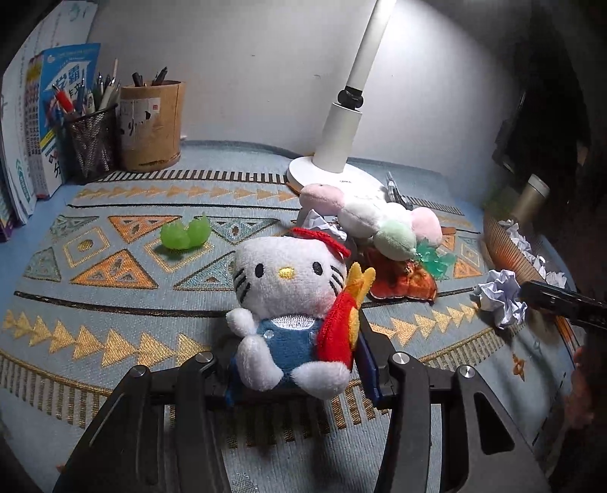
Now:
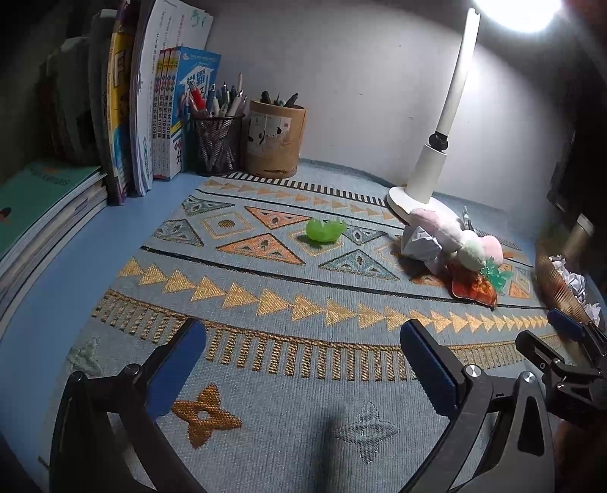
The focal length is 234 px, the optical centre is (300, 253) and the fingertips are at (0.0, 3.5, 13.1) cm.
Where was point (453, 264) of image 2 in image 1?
[371, 253]
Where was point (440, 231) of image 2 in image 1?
[344, 213]
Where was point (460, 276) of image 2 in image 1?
[382, 269]
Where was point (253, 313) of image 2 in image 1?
[98, 364]
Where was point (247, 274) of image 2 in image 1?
[94, 312]
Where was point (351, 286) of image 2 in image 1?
[213, 311]
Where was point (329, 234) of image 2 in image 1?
[187, 240]
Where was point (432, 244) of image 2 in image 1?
[330, 234]
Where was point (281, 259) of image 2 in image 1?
[131, 285]
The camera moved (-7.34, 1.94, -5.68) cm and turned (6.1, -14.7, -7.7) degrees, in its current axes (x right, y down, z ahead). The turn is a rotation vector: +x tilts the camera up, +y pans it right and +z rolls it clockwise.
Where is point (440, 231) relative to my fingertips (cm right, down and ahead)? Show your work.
Match in image 1: (344, 213)
Lens distortion: too large to triangulate
Depth by eye ≈ 22.8 cm
Right of the camera ≈ 15.7 cm
Down from the camera ≈ -2.4 cm
From the fingertips = (right, down, depth) − fingertips = (15.7, -2.4, 22.8) − (0.0, 3.5, 13.1) = (15.7, -5.9, 9.7) cm
Would closing now pinch that exact spot? no
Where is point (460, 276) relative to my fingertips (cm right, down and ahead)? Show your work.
Match in image 1: (382, 269)
Lens distortion: too large to triangulate
Depth by eye ≈ 22.3 cm
Right of the camera ≈ 18.5 cm
Down from the camera ≈ 2.7 cm
From the fingertips = (right, down, depth) − fingertips = (18.5, 2.7, 22.3) − (0.0, 3.5, 13.1) = (18.5, -0.8, 9.2) cm
Would closing now pinch that exact spot? no
